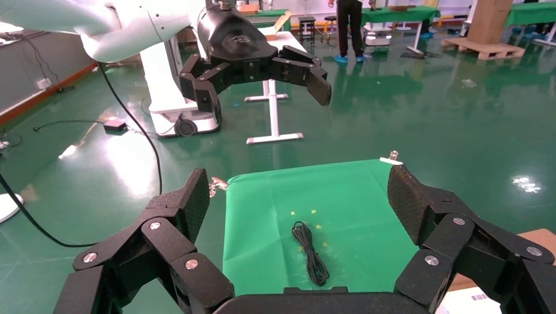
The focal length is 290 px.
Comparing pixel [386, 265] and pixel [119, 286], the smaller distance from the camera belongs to pixel [119, 286].
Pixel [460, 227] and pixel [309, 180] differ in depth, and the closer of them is pixel [460, 227].
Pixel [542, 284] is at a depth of 78mm.
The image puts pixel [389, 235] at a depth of 713mm.
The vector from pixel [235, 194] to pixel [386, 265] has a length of 455mm.
